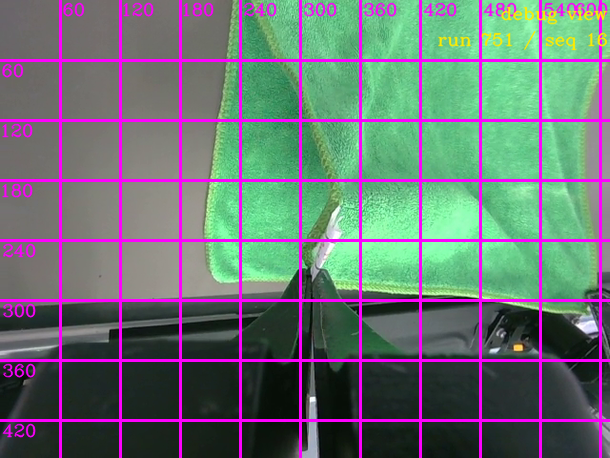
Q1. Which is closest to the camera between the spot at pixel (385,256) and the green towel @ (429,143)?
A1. the spot at pixel (385,256)

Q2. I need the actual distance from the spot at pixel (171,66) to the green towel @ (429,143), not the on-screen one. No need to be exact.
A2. approximately 18 cm

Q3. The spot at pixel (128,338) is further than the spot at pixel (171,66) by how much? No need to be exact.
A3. approximately 9 cm

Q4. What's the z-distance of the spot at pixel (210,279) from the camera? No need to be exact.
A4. approximately 30 cm

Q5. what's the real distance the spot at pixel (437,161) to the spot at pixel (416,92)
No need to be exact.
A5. approximately 5 cm

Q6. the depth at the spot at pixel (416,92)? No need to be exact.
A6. approximately 26 cm

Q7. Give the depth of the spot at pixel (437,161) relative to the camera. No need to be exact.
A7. approximately 28 cm

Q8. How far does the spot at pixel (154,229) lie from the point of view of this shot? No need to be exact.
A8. approximately 26 cm

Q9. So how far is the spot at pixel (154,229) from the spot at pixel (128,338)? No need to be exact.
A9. approximately 11 cm

